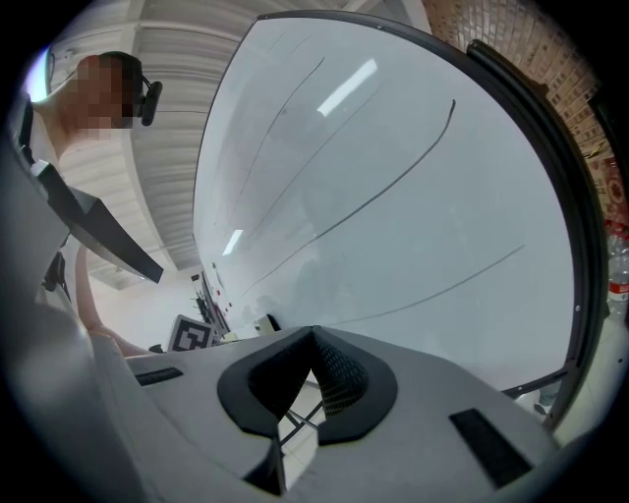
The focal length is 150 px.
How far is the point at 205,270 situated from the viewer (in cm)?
86.3

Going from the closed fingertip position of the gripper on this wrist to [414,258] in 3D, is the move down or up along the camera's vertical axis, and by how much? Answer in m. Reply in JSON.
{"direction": "up", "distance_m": 0.045}

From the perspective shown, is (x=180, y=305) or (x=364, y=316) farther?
(x=180, y=305)

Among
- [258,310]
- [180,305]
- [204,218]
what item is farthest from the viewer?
[180,305]

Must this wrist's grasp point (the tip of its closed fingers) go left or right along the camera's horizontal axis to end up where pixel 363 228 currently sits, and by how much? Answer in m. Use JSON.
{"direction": "right", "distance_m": 0.056}

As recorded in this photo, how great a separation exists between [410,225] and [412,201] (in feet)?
0.067

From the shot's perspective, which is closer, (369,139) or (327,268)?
(369,139)

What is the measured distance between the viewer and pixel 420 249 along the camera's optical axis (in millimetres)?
115

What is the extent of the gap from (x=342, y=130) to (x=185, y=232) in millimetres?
3867

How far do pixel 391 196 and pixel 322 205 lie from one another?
0.258ft

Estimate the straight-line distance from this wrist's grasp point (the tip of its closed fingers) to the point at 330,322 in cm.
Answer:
11.9

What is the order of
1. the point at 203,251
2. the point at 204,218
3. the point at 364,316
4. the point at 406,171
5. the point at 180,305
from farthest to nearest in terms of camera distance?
the point at 180,305 → the point at 203,251 → the point at 204,218 → the point at 364,316 → the point at 406,171

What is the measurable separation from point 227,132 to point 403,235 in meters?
0.477

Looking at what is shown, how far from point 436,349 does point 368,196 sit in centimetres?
17.8

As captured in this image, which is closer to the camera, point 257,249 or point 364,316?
point 364,316

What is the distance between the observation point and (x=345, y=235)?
0.162 metres

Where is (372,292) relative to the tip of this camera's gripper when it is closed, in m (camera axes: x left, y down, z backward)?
(-0.071, -0.007, -0.047)

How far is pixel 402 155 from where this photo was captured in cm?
10.5

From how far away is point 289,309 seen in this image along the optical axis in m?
0.273

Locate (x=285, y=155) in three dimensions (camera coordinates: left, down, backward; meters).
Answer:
(0.043, -0.137, -0.191)

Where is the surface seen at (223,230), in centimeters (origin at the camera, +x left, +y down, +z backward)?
(29.3, -6.5, -42.9)

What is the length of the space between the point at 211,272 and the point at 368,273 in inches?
33.88

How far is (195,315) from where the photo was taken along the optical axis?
314.0 cm

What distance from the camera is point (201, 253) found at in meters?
0.849

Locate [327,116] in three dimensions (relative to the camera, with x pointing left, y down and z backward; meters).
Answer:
(-0.015, -0.155, -0.136)

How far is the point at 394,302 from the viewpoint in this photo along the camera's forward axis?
5.49 inches

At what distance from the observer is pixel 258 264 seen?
12.24 inches
